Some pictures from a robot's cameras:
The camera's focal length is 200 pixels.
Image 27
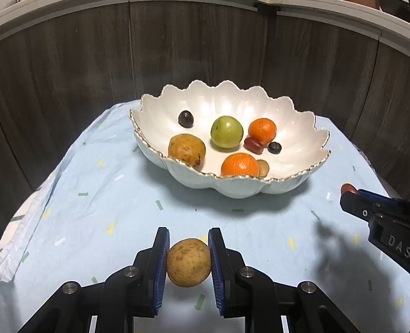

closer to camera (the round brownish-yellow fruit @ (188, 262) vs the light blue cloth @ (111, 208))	the round brownish-yellow fruit
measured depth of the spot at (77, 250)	16 cm
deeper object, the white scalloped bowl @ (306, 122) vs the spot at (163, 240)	the white scalloped bowl @ (306, 122)
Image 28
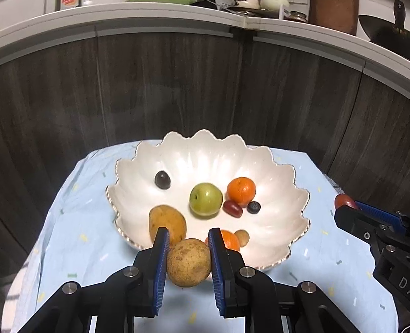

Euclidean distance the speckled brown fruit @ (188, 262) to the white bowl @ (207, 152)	30 cm
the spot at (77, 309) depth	5 cm
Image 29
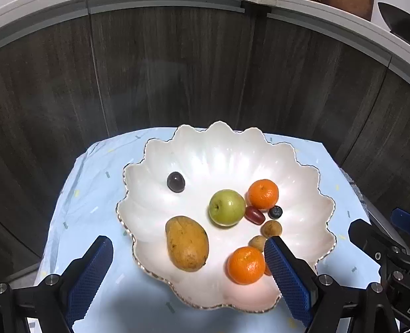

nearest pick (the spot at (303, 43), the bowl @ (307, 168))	the bowl @ (307, 168)
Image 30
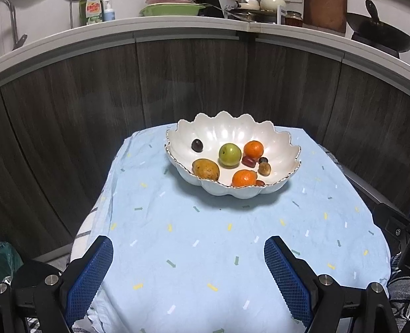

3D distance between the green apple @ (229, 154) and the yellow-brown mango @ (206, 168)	7 cm
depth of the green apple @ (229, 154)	41 cm
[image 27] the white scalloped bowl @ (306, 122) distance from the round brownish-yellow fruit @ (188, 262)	30 cm
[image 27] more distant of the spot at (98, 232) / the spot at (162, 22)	the spot at (162, 22)
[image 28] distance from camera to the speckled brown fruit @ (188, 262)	9 cm
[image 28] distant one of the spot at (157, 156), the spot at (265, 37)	the spot at (265, 37)
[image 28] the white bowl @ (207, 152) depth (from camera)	38 cm
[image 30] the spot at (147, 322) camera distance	19 cm
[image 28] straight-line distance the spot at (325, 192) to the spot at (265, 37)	45 cm
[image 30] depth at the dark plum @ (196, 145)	47 cm
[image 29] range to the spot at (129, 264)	22 cm
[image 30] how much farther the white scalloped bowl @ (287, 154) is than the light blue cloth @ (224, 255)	15 cm
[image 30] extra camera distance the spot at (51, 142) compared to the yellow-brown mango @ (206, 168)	9 cm
